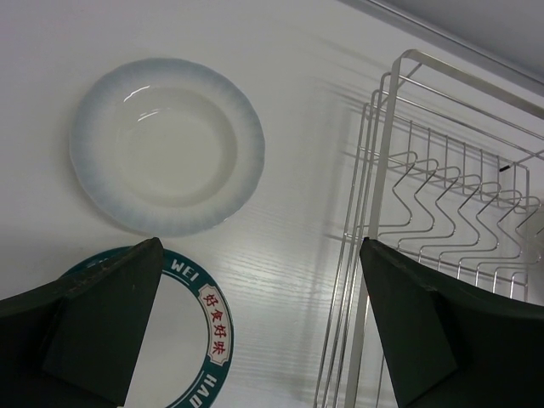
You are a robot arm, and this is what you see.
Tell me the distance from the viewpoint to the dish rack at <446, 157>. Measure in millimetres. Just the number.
464
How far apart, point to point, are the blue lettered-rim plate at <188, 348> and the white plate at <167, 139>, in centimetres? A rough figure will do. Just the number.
21
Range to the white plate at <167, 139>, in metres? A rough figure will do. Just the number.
0.35
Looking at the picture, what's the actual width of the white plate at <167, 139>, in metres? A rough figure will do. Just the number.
0.18
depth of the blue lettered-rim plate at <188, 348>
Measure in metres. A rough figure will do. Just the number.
0.31
